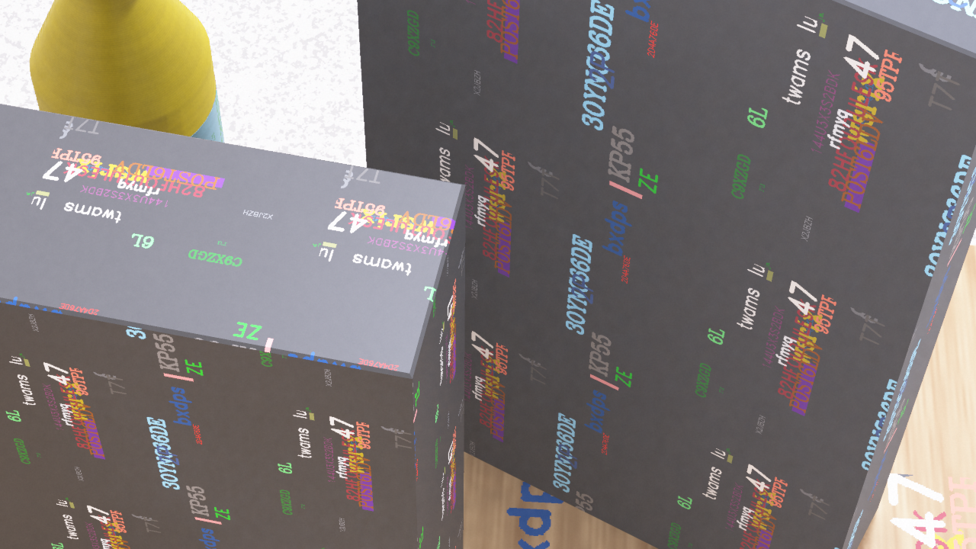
<question>Tell me how far into the scene the surface at 912,399 sits, measured from the camera.</question>
<answer>677 millimetres.</answer>
<question>Please report the distance between the lens and the surface at 885,223.</question>
<answer>544 millimetres.</answer>
<question>Camera-wise, the surface at 684,362 or the surface at 166,345, which is closer?</question>
<answer>The surface at 166,345.</answer>
<question>Tell me the distance from the viewpoint to the surface at 471,225.</question>
<answer>649 millimetres.</answer>
<question>Has the surface at 181,62 got more than 1000 millimetres of space between it and the camera? Answer yes or no.</question>
<answer>No.</answer>
<question>How far from the surface at 390,95 is the surface at 684,362?</question>
<answer>125 millimetres.</answer>
